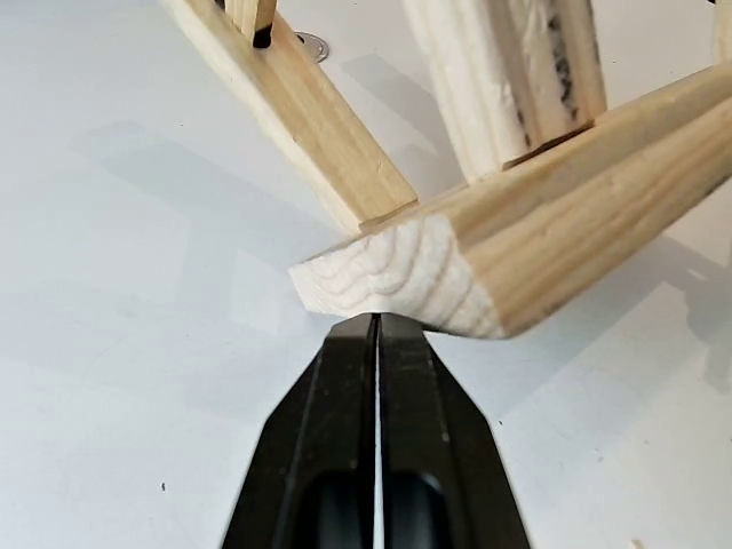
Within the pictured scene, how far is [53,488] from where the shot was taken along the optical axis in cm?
12.3

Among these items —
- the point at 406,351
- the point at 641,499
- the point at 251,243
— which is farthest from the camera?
the point at 251,243

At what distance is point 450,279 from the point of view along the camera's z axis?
77mm

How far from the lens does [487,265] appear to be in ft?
0.244

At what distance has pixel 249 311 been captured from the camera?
17.1 cm

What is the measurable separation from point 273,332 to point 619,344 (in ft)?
0.588

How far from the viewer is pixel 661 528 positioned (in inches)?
5.52

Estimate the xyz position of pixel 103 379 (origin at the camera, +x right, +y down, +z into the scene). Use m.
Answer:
(-0.112, 0.033, 0.144)

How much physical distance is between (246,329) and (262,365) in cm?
2.0

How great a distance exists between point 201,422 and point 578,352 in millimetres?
180

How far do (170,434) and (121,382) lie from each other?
3.2cm

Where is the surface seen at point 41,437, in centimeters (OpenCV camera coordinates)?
(-12.6, 5.2, 13.0)

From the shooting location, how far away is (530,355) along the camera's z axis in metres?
0.175

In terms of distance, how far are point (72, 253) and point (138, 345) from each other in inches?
2.69

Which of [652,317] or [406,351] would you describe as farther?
[652,317]

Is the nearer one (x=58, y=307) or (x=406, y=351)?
(x=406, y=351)

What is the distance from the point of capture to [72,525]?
118 mm

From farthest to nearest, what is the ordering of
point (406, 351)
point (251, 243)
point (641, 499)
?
point (251, 243) > point (641, 499) > point (406, 351)

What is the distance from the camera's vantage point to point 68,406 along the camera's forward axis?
137 mm

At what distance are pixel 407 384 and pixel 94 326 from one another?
160mm

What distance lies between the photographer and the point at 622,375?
0.574 ft

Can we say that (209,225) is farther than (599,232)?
Yes

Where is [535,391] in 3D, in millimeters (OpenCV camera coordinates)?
(77, 44, 166)
